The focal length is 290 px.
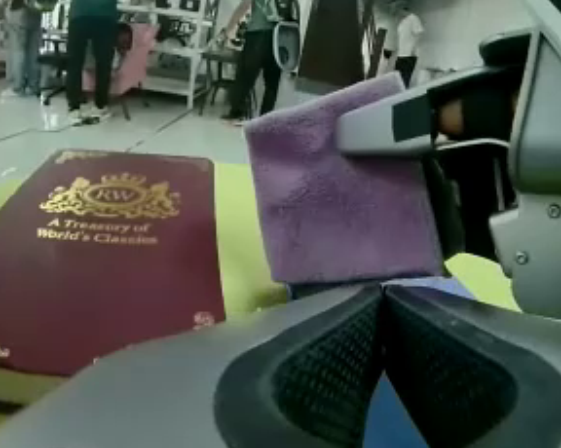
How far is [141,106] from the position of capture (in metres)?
3.141

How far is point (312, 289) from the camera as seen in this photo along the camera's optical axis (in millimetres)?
200

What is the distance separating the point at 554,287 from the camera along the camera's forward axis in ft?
0.307

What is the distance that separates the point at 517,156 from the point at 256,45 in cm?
293.6

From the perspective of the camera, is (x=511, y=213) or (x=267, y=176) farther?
(x=267, y=176)

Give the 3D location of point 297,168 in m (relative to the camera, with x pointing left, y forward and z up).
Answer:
(-0.010, 0.190, 0.035)

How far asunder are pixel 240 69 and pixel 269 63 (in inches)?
13.00

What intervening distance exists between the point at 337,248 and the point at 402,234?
1.63 inches

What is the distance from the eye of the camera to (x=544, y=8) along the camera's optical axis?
0.205ft

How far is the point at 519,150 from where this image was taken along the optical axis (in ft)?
0.280

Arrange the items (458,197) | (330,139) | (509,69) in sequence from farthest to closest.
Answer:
1. (330,139)
2. (458,197)
3. (509,69)

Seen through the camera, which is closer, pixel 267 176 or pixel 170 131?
pixel 267 176

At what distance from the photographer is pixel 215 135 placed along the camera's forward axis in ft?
8.874

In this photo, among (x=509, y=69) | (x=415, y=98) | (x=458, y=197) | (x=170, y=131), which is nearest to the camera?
(x=509, y=69)

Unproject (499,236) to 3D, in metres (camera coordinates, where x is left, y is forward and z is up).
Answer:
(-0.092, 0.105, -0.011)

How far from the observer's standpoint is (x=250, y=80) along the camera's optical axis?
2845 millimetres

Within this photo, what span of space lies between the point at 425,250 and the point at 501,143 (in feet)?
0.244

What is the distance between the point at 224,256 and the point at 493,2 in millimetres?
5031

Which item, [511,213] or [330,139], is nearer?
[511,213]

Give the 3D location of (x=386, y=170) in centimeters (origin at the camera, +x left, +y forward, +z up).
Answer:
(-5.9, 15.7, 2.9)

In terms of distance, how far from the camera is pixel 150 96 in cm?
348.9

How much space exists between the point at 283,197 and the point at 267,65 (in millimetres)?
2890

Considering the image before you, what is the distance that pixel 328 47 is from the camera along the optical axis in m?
5.778
